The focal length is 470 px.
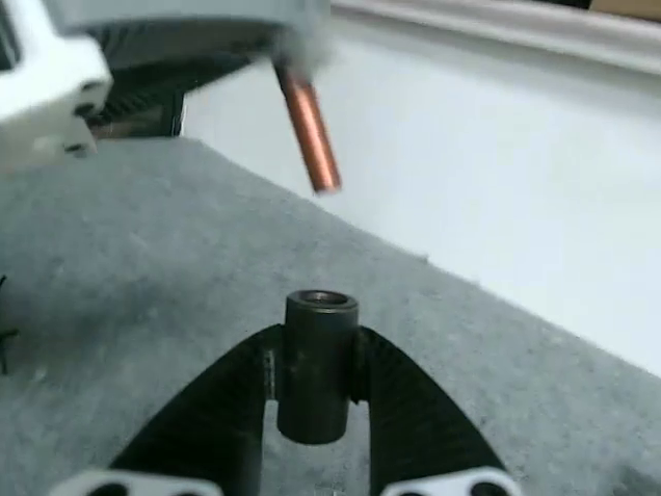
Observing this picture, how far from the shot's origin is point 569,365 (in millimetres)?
392

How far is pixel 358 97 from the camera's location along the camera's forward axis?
531 millimetres

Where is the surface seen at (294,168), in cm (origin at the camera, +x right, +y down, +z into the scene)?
(-4.7, -10.3, 61.3)

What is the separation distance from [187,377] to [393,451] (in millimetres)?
234

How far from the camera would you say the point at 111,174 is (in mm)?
550

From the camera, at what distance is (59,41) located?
121mm

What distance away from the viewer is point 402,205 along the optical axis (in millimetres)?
526

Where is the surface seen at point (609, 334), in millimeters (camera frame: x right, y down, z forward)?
(255, 79, 423)

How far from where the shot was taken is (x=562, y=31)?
15.06 inches

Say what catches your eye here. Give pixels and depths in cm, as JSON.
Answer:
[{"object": "black sleeve", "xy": [315, 363], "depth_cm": 12.1}]

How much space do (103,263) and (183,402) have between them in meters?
0.33

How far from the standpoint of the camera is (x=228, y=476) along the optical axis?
0.255 ft

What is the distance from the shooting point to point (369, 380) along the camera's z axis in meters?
0.12

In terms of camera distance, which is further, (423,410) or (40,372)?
(40,372)

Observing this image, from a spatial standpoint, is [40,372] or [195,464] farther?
[40,372]

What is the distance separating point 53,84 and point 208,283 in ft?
0.92

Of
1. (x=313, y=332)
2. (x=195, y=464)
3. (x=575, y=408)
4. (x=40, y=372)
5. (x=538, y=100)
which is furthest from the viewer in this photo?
(x=538, y=100)

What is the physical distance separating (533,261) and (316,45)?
38.0cm
